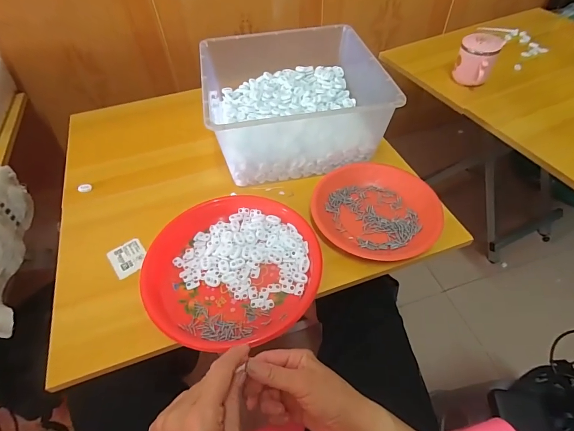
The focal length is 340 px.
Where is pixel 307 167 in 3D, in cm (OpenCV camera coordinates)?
(3.5, -8.1, 58.0)

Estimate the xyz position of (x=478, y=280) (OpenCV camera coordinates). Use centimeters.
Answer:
(58.9, 20.0, 104.5)

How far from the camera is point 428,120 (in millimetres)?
1421

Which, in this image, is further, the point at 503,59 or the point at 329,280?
the point at 503,59

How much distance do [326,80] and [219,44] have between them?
21.7 centimetres

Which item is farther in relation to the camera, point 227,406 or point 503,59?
point 503,59

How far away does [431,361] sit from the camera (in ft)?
2.853

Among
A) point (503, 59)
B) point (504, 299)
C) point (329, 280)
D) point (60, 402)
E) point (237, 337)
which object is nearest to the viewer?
point (237, 337)

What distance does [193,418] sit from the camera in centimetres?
26.9

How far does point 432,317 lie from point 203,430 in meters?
0.818

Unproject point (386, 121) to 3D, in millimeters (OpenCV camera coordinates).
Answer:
(155, -147, 533)

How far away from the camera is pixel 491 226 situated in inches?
38.13

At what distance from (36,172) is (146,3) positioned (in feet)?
1.676

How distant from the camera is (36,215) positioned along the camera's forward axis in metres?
0.901

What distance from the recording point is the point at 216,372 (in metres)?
0.296

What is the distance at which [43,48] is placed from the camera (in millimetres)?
798

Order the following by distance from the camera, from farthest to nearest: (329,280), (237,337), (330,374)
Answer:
(329,280)
(237,337)
(330,374)

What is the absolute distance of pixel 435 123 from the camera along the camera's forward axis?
1.411m

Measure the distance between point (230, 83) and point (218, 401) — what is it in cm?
59.5

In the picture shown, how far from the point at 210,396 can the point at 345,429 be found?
13.5 centimetres

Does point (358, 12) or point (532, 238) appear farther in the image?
point (532, 238)

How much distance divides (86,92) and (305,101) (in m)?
0.615

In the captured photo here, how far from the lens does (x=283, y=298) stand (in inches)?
17.94
